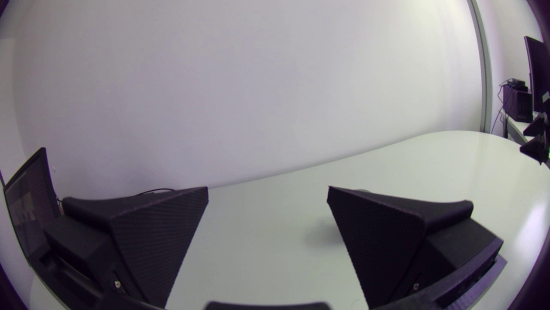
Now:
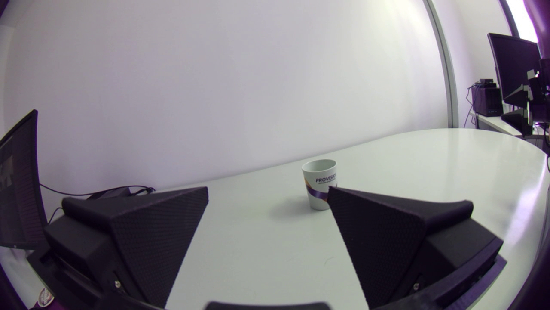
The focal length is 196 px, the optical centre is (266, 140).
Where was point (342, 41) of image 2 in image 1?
[380, 33]
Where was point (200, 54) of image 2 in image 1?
[219, 50]
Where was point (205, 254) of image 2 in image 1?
[239, 287]
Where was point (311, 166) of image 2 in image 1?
hidden
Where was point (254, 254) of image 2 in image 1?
[286, 292]
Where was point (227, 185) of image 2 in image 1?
[256, 194]
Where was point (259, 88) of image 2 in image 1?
[289, 87]
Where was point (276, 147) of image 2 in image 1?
[306, 150]
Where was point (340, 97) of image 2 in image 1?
[376, 97]
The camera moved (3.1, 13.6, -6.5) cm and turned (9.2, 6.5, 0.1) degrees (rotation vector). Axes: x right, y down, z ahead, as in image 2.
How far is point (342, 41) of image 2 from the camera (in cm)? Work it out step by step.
Match in image 1: (380, 33)
Lens distortion: too large to triangulate
Depth by eye ≈ 78.6 cm
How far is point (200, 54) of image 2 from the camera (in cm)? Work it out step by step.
Match in image 1: (219, 50)
Lens distortion: too large to triangulate
Depth by eye ≈ 70.9 cm
